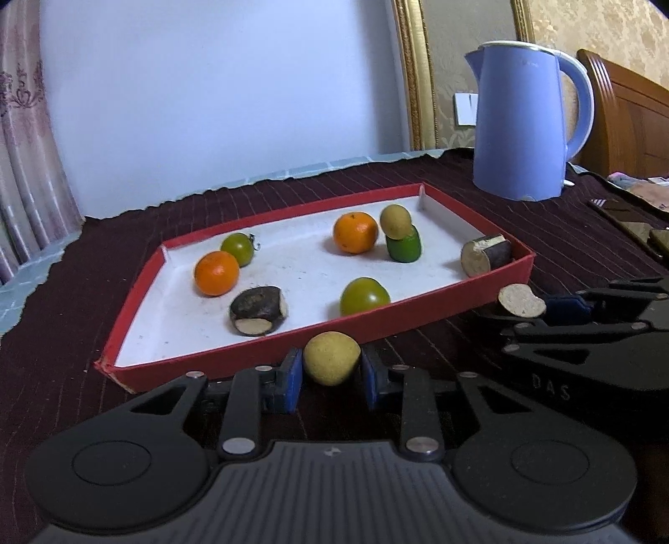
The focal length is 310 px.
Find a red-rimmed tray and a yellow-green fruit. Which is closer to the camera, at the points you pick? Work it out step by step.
Red-rimmed tray: pixel (168, 331), depth ~ 23.8 cm
Yellow-green fruit: pixel (330, 355), depth ~ 13.9 cm
Depths: 13.9 < 23.8
Answer: yellow-green fruit
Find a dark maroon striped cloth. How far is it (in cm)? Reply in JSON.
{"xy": [568, 234], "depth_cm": 27.9}
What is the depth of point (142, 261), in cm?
36.7
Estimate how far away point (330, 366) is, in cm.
13.7
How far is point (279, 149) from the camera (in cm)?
86.2
